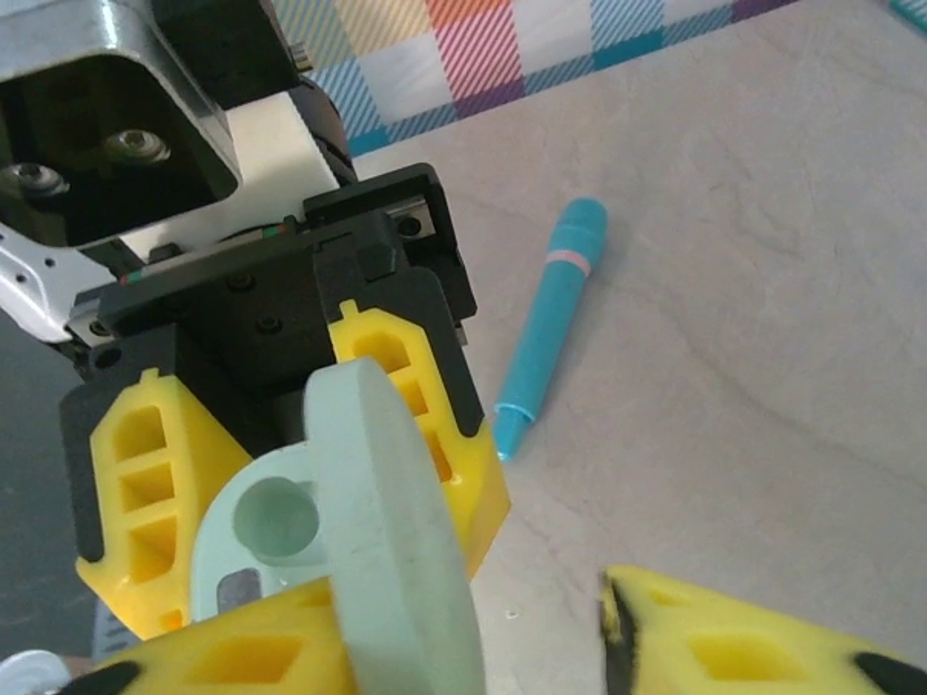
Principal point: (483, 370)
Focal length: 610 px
Tell me the x, y, z offset in m from the gripper's fingertips to the lid, along camera axes x right, y down, z forward. Answer: (-0.012, -0.016, -0.022)
How would the fingertips need to move, in m along the camera axes x right, y down, z forward, to reach the teal cylinder? Give x, y, z. Answer: (0.049, -0.069, 0.368)
